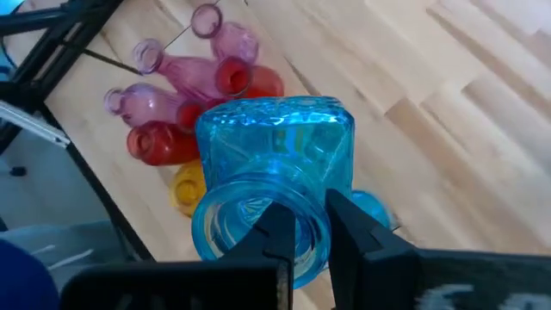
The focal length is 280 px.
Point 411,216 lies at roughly 390 mm from the camera.
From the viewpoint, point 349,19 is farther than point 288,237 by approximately 339 mm.
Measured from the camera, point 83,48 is 534 mm away.
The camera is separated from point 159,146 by 302 mm.
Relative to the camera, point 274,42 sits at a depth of 439 mm.
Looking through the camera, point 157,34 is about 493 mm away.
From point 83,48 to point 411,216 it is 649 mm.
